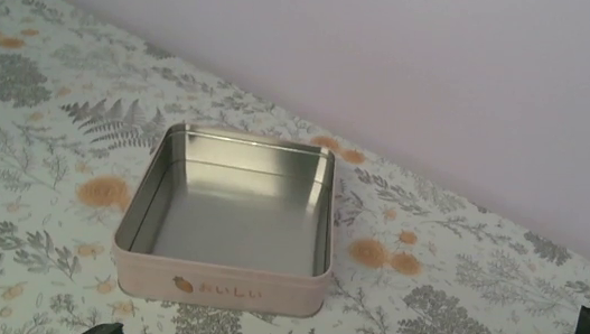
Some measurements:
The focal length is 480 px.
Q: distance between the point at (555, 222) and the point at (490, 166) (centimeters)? 10.1 cm
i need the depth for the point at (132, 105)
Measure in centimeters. 63.7 cm
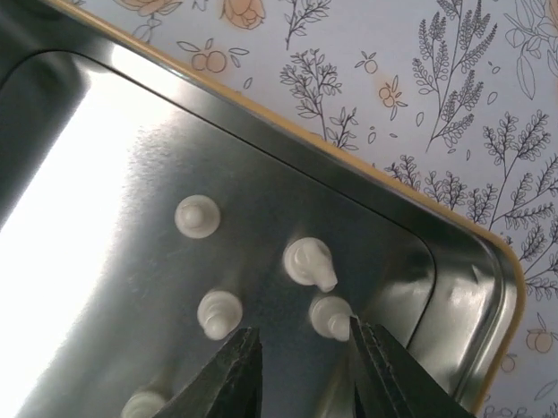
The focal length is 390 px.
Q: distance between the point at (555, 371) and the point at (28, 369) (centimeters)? 21.7 cm
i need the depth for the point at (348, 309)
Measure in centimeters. 14.8 cm
